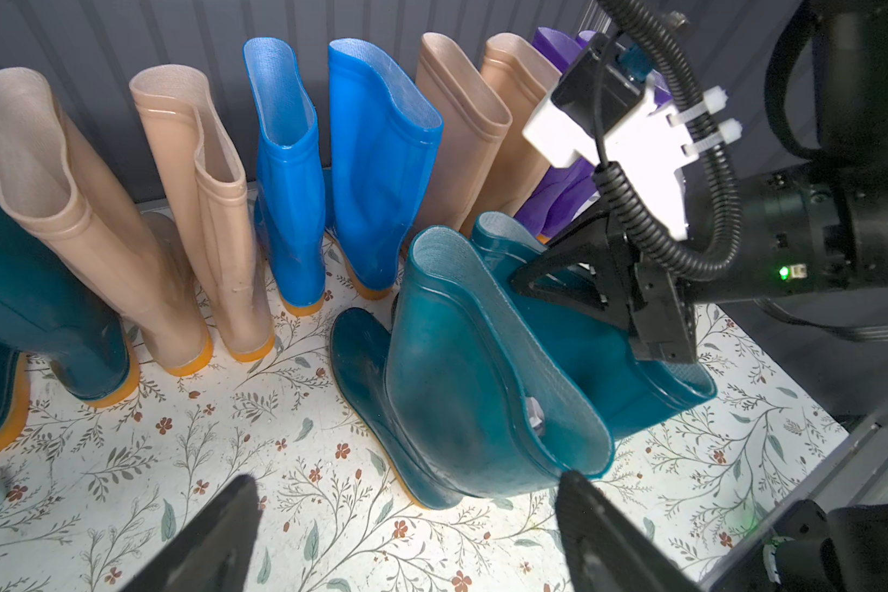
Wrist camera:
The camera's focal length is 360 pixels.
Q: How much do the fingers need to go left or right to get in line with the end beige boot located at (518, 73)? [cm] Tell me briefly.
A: Something like 13.0 centimeters to the right.
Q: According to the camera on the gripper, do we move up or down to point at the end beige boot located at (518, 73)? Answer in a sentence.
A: Move the hand up.
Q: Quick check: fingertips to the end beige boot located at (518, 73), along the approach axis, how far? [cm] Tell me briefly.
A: 40.7 centimeters.
